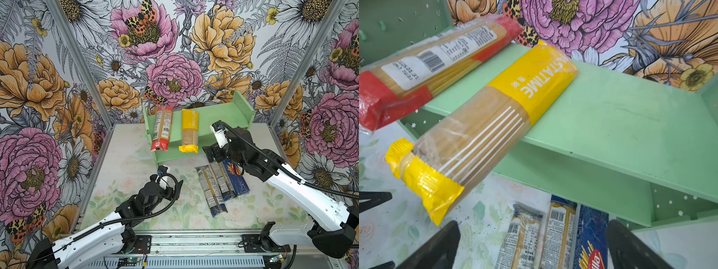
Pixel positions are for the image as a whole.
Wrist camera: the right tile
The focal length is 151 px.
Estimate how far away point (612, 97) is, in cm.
24.3
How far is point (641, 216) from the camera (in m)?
0.300
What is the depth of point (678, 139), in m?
0.211
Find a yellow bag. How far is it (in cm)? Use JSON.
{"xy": [484, 125], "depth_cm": 14.3}
